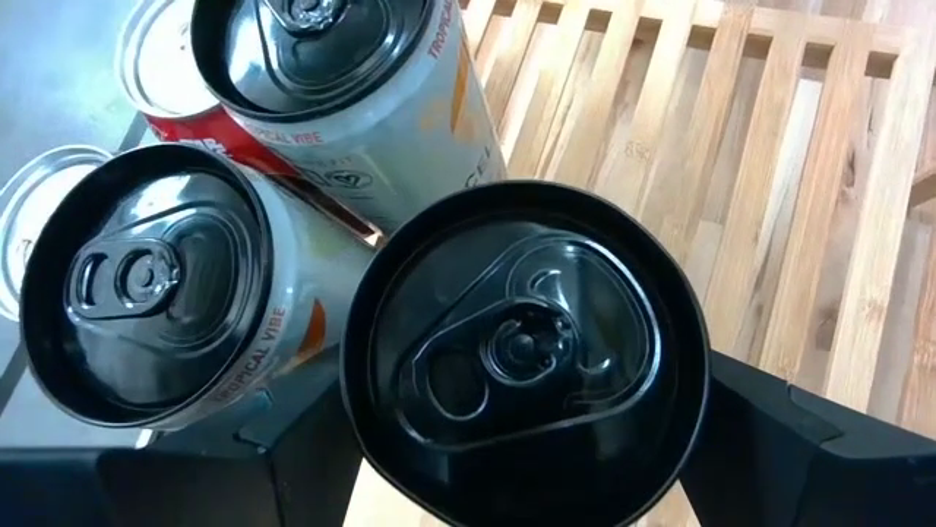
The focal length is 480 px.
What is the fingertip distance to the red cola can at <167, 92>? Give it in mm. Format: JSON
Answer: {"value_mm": 124}
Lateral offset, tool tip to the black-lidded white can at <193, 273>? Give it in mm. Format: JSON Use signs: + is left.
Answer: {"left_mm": 60}
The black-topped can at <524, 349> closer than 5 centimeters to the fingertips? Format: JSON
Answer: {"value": true}
